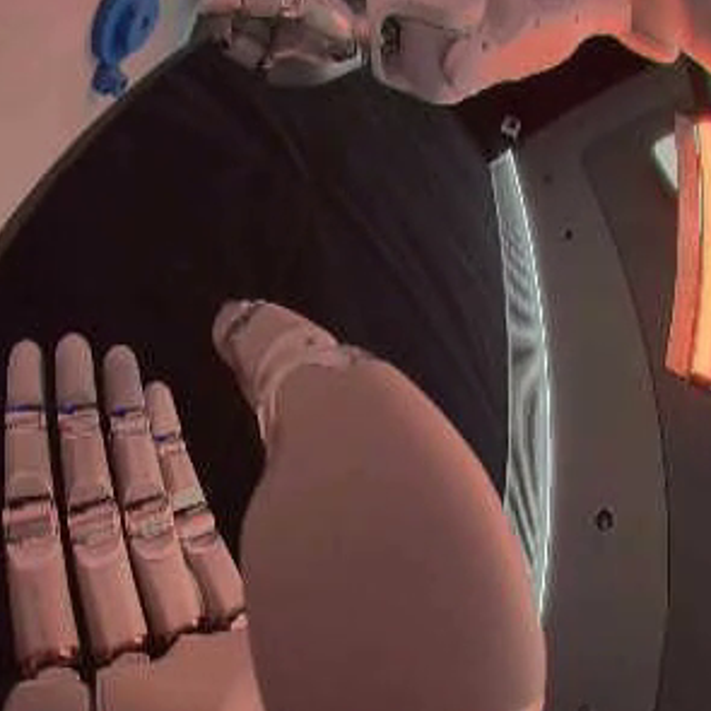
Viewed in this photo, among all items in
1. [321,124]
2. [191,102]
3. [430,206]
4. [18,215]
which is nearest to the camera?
[18,215]

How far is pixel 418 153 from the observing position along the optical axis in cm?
154.9

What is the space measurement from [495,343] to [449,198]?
0.619m

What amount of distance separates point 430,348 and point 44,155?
1.146m

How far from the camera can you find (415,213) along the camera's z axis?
1350 mm

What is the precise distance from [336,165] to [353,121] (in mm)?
289

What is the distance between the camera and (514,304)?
5.975 ft

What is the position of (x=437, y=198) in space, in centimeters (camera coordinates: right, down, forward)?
(41.2, -60.6, 155.0)

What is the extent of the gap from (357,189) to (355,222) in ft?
0.424

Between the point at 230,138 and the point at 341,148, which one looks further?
the point at 341,148

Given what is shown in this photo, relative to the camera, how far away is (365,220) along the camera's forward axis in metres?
1.080

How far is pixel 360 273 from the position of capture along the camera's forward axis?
39.21 inches

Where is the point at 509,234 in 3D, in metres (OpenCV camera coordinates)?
(1.021, -0.645, 2.052)

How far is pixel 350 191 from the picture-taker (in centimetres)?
106.4

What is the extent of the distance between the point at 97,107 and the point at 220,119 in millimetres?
655

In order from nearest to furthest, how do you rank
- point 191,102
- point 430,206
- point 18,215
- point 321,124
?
point 18,215
point 191,102
point 321,124
point 430,206

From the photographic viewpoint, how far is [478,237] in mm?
1814

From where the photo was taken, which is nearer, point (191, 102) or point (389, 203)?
point (191, 102)

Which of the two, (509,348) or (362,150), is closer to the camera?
(362,150)

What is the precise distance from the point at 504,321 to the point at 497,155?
1.328 meters

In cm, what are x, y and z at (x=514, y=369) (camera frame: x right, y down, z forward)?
(84.0, 3.1, 166.0)

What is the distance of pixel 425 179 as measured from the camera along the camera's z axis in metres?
1.513

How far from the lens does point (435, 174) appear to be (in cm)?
161.2
